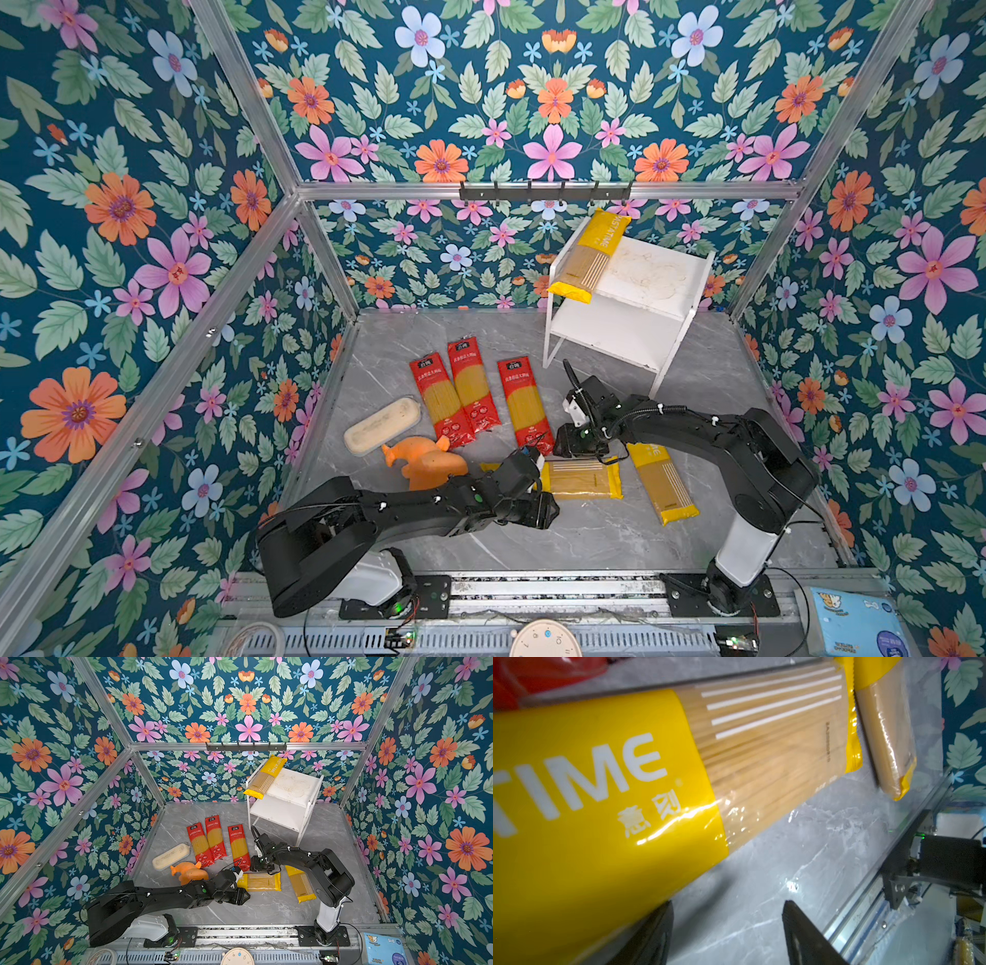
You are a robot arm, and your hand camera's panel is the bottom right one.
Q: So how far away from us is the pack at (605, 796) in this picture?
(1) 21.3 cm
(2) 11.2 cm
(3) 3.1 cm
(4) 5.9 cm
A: (4)
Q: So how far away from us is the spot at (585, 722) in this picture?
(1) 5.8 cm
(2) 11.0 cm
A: (1)
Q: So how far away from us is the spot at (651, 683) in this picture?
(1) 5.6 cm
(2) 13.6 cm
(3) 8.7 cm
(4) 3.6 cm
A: (3)
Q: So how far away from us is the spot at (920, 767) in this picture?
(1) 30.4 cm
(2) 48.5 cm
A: (1)
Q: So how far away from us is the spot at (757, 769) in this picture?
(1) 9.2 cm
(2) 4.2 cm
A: (1)
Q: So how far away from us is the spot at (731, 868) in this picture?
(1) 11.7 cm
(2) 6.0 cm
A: (1)
